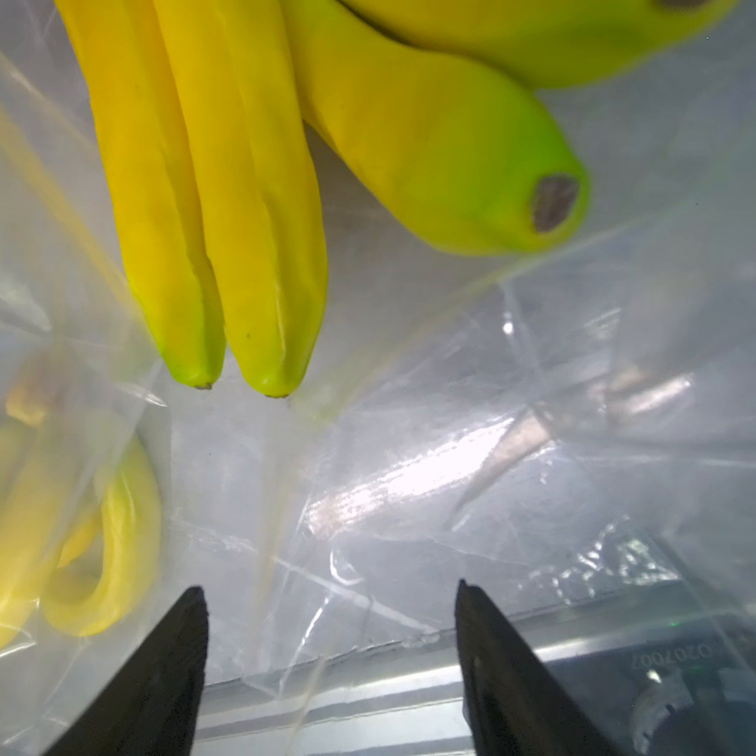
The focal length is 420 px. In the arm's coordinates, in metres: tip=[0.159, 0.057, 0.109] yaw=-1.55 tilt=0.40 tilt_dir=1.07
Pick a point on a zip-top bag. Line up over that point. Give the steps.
Zip-top bag: at (462, 426)
Going straight down, the gripper lands at: (415, 432)
Gap right in the picture ≈ 0.019 m
Gap up in the picture ≈ 0.005 m
Picture right, in the arm's axes = (cos(yaw), sin(yaw)) = (cos(-1.55), sin(-1.55)) = (0.021, -1.000)
Picture up, in the arm's axes = (-sin(yaw), cos(yaw)) = (1.000, 0.021)
Move = gap right × picture right + gap up × picture up = 0.019 × (0.021, -1.000) + 0.005 × (1.000, 0.021) = (0.005, -0.019) m
New position = tip + move = (0.159, 0.057) + (0.005, -0.019) = (0.164, 0.038) m
Distance to move = √(0.005² + (-0.019)²) = 0.01965 m
Lined up before the move (within 0.02 m)? 0.01965 < 0.02, so yes
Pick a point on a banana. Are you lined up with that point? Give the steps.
Banana: at (240, 196)
Going straight down, the gripper lands at: (415, 432)
Gap right in the picture ≈ -0.036 m
Gap up in the picture ≈ 0.085 m
Picture right, in the arm's axes = (cos(yaw), sin(yaw)) = (cos(-1.55), sin(-1.55)) = (0.021, -1.000)
Picture up, in the arm's axes = (-sin(yaw), cos(yaw)) = (1.000, 0.021)
Move = gap right × picture right + gap up × picture up = -0.036 × (0.021, -1.000) + 0.085 × (1.000, 0.021) = (0.084, 0.038) m
New position = tip + move = (0.159, 0.057) + (0.084, 0.038) = (0.243, 0.095) m
Distance to move = √(0.084² + 0.038²) = 0.092 m
Lined up (within 0.02 m)? 0.092 ≥ 0.02, so no
